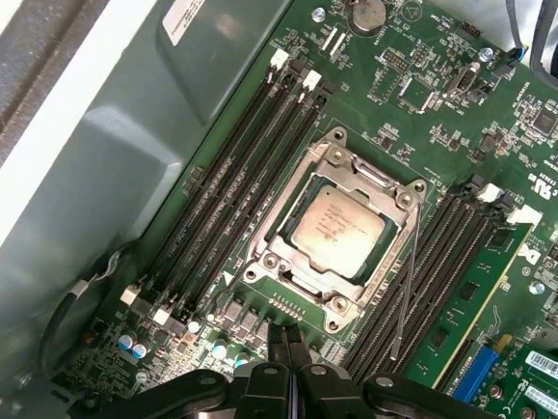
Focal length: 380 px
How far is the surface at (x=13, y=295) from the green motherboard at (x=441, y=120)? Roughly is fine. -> It's about 23 cm.
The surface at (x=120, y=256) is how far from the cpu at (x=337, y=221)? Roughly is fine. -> Straight line: 12 cm.
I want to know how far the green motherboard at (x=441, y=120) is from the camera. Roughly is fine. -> Estimated at 23 cm.
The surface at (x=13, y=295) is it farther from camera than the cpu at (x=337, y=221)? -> no
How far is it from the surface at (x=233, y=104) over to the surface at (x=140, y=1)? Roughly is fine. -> About 15 cm.
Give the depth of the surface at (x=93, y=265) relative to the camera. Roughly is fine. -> I'd estimate 18 cm.
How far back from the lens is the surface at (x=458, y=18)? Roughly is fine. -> Its depth is about 23 cm.
